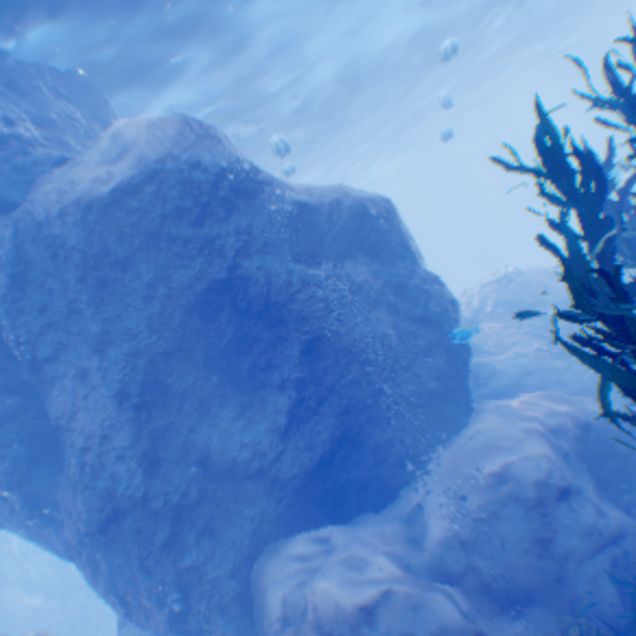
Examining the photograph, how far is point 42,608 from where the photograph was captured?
2750cm

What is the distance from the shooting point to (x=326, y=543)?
33.8 feet

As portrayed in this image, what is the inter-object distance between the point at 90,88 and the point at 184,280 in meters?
6.07

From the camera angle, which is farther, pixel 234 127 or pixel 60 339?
pixel 234 127

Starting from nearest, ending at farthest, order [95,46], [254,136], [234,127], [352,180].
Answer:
[95,46], [234,127], [254,136], [352,180]

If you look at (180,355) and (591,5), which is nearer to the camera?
(180,355)

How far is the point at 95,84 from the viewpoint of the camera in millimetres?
14194

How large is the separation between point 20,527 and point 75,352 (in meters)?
4.97

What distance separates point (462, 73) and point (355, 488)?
1132 inches

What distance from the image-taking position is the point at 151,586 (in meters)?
10.6

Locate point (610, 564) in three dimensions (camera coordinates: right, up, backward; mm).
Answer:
(3864, -3332, -9701)

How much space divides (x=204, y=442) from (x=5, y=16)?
7.63 m

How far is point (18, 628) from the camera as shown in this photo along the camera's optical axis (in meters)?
27.1

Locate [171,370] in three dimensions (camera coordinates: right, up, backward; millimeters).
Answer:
(-2318, -830, -10667)

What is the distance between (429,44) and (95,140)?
59.2 feet

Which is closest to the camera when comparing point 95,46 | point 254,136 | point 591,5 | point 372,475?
point 372,475

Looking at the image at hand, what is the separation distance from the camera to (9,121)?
37.1 feet

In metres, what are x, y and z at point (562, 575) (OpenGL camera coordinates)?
(3.22, -3.48, -9.63)

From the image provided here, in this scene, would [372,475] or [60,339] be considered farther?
[372,475]

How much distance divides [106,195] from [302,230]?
3.04 m

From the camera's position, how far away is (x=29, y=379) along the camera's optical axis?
1110cm

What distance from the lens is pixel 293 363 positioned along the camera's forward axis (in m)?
11.1

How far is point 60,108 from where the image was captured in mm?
12797
